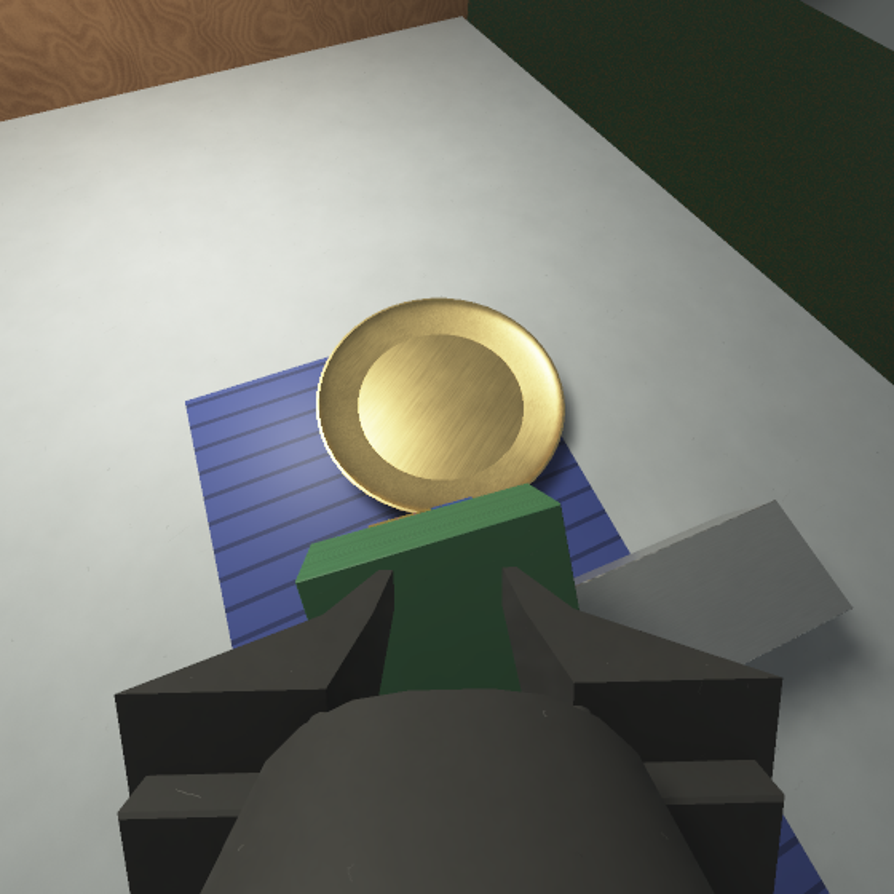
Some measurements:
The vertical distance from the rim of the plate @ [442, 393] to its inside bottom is 0.015 meters.
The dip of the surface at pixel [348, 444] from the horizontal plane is 21 degrees.
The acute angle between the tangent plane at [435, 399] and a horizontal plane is 0 degrees.
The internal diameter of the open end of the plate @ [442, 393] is 0.234 meters.
